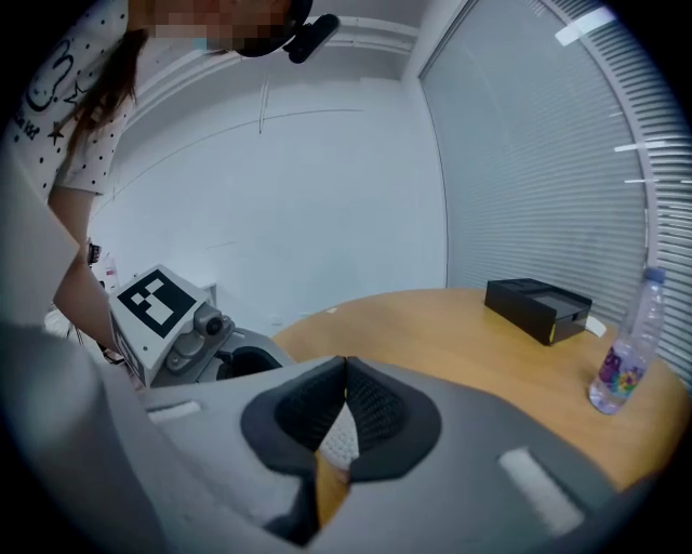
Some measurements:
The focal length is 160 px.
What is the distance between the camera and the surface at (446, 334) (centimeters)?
The camera is 32.1 cm from the surface at (446, 334).

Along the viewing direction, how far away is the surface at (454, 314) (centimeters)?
The surface at (454, 314) sits about 40.8 cm away.

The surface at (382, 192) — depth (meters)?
Approximately 1.153 m.

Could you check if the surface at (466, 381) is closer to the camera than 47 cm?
yes

